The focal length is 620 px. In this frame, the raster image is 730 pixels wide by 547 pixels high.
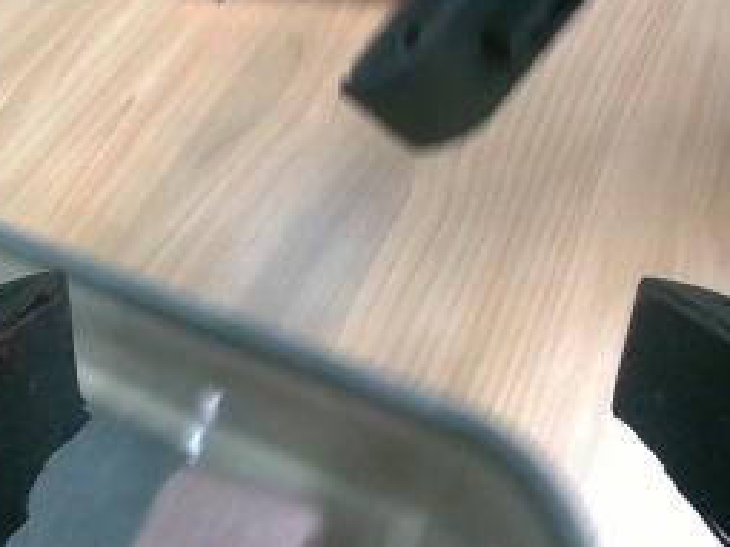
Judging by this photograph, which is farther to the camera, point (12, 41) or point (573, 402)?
point (12, 41)

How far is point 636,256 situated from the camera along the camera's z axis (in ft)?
0.88

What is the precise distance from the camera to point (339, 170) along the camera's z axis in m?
0.29

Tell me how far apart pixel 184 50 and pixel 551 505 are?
29.7cm

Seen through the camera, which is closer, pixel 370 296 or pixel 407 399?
pixel 407 399

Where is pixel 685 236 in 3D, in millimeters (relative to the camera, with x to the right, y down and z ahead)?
(130, -15, 272)

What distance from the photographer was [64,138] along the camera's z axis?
30.3 cm

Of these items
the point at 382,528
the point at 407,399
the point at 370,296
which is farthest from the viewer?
the point at 370,296

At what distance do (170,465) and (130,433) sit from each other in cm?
2.0

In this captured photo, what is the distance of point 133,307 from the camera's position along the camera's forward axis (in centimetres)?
16.0

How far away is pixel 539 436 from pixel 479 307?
5.4 centimetres

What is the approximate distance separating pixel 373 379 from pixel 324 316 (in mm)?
106

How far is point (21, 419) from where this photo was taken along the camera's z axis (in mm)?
72

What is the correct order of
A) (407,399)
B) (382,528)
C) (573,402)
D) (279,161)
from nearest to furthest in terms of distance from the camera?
(407,399), (382,528), (573,402), (279,161)

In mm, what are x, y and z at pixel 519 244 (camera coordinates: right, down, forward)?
(63, -12, 270)

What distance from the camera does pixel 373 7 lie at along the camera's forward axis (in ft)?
1.15

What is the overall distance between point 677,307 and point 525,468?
66 mm

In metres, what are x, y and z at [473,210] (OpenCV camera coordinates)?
(0.046, -0.027, 0.279)

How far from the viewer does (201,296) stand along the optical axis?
0.842ft

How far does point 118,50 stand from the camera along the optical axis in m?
0.34

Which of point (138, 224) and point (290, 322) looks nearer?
point (290, 322)

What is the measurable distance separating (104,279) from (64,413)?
8.7cm

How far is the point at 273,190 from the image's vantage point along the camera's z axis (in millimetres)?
285
